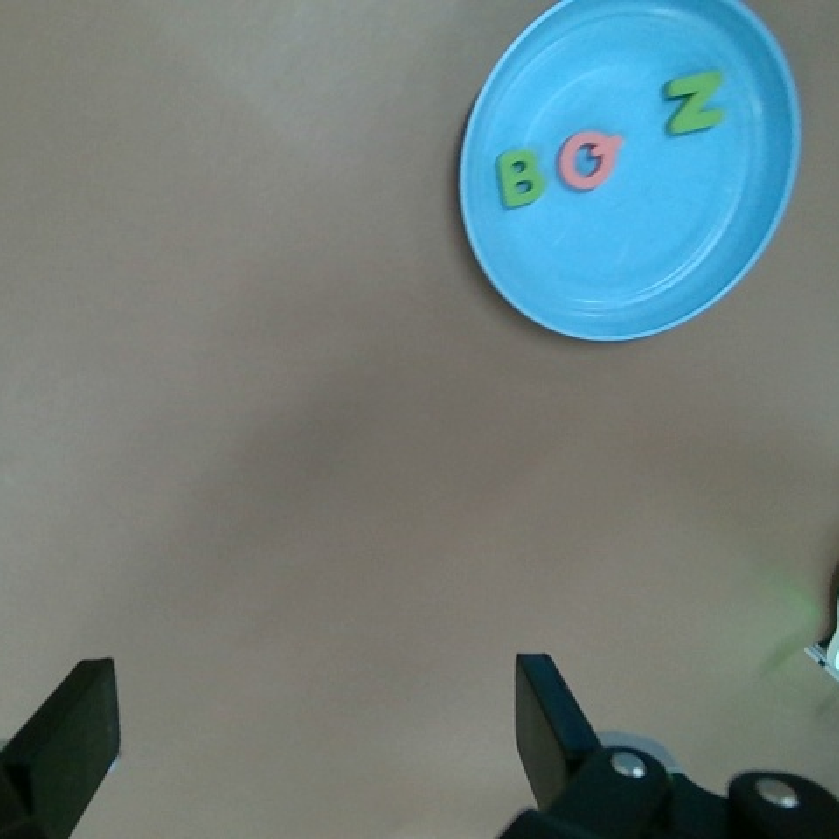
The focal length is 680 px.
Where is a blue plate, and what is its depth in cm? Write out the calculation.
Location: (610, 243)
Edges: (460, 170), (796, 170)
Apparent size = 796 − 460 = 336 px
Physical size ≈ 19.7 cm
Depth = focal length × physical size ÷ apparent size = 680 × 19.7 ÷ 336 = 39.9 cm
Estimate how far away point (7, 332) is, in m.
0.419
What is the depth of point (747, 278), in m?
0.436
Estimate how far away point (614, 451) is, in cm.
47.3
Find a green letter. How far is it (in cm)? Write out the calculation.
Location: (700, 88)
Edges: (692, 76), (698, 130)
Apparent size = √((698 − 692)² + (130 − 76)²) = 54 px
Physical size ≈ 3.0 cm
Depth = focal length × physical size ÷ apparent size = 680 × 3.0 ÷ 54 = 37.8 cm
